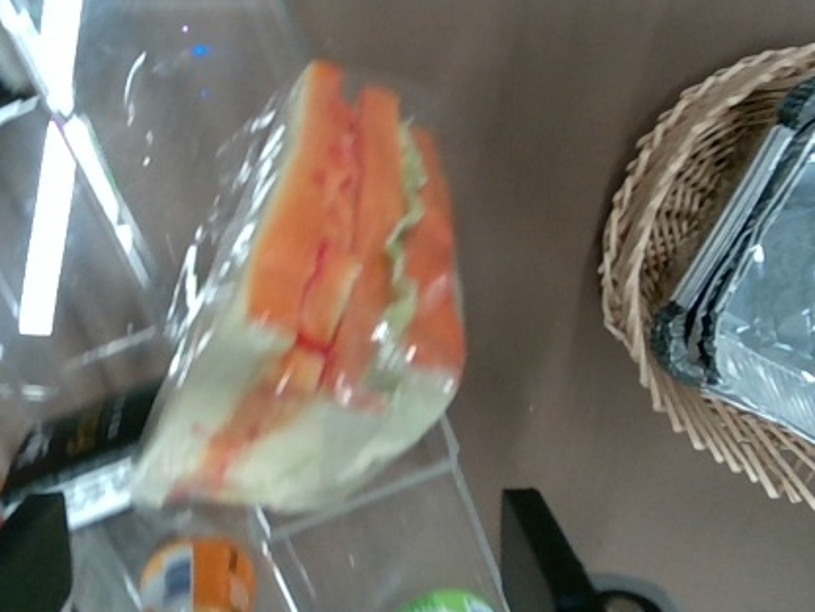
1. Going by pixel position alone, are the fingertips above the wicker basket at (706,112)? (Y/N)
N.
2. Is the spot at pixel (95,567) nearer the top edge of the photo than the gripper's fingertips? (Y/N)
N.
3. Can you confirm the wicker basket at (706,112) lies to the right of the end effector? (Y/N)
Y.
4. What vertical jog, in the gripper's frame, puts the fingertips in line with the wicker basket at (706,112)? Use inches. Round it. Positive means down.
-3
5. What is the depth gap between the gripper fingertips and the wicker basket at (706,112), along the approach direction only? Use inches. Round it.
8
